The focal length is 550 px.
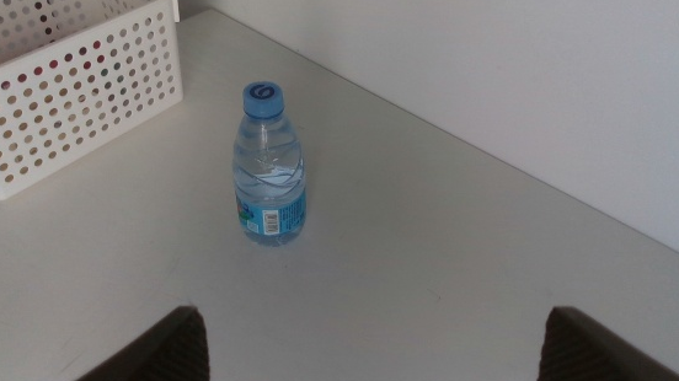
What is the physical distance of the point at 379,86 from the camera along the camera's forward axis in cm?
68.9

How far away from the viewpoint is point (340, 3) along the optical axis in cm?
65.3

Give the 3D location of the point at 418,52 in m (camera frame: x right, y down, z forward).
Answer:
(0.088, -0.154, 0.622)

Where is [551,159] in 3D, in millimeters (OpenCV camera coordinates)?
(226, -33, 594)

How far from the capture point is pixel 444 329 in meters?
0.487

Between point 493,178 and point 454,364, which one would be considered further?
point 493,178

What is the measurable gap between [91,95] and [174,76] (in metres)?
0.113

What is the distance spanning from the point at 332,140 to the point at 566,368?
571 millimetres

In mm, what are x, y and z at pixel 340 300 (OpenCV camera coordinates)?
(1, 100, 503)

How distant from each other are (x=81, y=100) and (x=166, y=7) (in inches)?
5.06

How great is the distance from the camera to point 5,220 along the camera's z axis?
1.780 ft

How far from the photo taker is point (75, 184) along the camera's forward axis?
58.6cm

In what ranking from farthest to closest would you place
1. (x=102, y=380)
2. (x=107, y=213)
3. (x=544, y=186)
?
(x=544, y=186), (x=107, y=213), (x=102, y=380)

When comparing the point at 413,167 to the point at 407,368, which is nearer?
the point at 407,368

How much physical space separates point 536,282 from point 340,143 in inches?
10.69

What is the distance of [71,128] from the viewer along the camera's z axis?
56.5cm

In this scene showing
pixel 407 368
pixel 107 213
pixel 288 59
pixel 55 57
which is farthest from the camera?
pixel 288 59

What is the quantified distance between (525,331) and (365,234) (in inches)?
6.90

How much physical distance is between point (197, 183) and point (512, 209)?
0.341m

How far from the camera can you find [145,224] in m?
0.555

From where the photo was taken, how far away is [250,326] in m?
0.478

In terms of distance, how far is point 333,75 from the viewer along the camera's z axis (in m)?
0.764

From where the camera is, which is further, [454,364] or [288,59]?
[288,59]
